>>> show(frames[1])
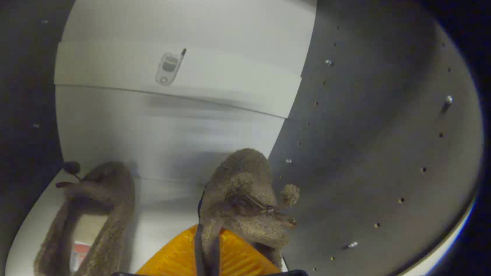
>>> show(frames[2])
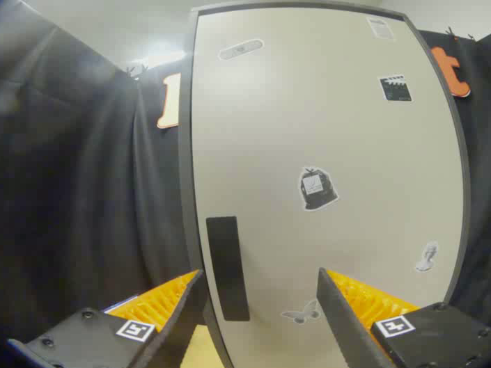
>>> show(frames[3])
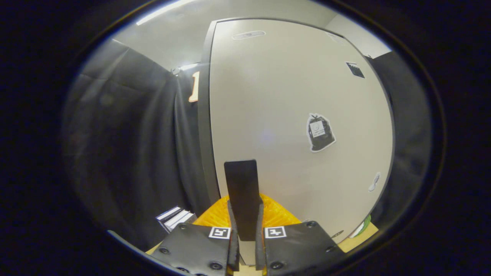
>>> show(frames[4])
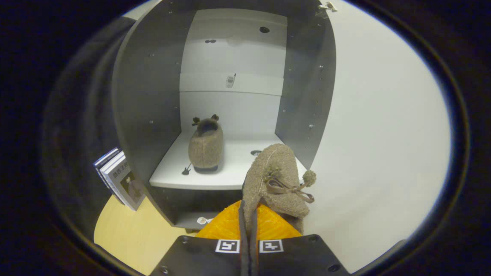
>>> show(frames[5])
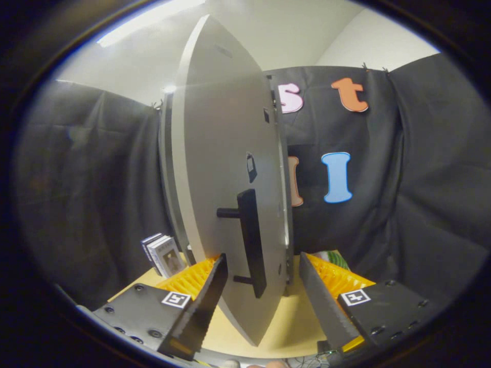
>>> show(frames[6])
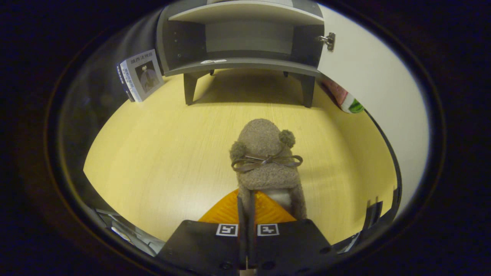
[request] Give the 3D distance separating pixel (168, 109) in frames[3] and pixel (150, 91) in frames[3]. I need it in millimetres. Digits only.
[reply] 202
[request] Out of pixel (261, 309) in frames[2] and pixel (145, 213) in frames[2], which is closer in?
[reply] pixel (261, 309) in frames[2]
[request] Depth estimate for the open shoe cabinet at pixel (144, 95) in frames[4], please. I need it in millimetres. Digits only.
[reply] 189
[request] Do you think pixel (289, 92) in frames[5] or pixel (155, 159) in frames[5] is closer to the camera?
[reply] pixel (289, 92) in frames[5]
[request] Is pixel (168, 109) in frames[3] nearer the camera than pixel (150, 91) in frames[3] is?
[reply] no
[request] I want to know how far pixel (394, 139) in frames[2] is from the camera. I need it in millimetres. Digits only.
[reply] 202
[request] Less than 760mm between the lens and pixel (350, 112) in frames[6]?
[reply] yes
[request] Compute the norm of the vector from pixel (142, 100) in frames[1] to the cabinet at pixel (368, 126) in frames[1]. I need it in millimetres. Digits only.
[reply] 253
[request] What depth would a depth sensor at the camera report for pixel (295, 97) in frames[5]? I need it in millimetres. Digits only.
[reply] 797
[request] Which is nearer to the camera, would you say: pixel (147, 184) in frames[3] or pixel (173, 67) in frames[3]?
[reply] pixel (147, 184) in frames[3]
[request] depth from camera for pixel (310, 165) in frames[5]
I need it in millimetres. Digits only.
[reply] 858
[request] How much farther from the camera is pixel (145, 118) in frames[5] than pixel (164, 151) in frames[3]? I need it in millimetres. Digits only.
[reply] 284
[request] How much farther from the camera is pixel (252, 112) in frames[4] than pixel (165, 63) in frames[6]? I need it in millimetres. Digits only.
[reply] 311
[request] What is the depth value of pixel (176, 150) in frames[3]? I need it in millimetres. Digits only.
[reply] 720
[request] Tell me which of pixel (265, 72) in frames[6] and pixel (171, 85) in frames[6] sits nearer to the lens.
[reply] pixel (171, 85) in frames[6]
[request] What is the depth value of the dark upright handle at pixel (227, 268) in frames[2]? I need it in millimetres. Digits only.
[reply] 220
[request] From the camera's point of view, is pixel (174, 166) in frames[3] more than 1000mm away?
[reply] no
